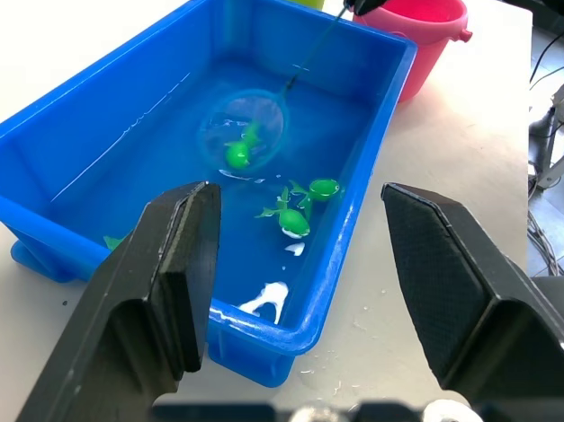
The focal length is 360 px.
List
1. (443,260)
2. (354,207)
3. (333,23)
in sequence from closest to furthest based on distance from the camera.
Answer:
(443,260) < (354,207) < (333,23)

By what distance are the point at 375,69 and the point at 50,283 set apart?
0.969ft

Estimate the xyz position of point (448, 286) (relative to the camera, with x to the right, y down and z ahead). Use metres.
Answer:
(0.031, 0.014, 0.065)

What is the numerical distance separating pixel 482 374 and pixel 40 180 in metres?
0.225

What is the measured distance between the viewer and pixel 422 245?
74 mm

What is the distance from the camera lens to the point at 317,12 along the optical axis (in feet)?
0.977

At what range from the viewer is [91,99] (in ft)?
0.691

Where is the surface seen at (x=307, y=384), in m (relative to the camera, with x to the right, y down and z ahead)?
(0.014, 0.096, 0.193)

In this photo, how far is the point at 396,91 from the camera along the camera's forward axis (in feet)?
0.819

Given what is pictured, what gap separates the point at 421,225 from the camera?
0.075 meters

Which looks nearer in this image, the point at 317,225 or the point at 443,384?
the point at 443,384

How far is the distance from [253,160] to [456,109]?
0.912 ft

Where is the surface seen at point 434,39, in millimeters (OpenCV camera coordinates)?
(133, -151, 307)

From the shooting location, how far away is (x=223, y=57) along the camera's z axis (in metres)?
0.340

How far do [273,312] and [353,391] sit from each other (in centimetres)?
6.2

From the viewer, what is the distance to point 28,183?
19.2 cm

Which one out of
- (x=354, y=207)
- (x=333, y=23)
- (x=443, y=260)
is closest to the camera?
(x=443, y=260)

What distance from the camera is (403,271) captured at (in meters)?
0.085

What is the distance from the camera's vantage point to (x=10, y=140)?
172mm

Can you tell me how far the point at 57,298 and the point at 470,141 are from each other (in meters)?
0.391

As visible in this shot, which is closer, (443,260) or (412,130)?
(443,260)

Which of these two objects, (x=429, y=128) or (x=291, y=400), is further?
(x=429, y=128)

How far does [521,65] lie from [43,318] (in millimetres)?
603
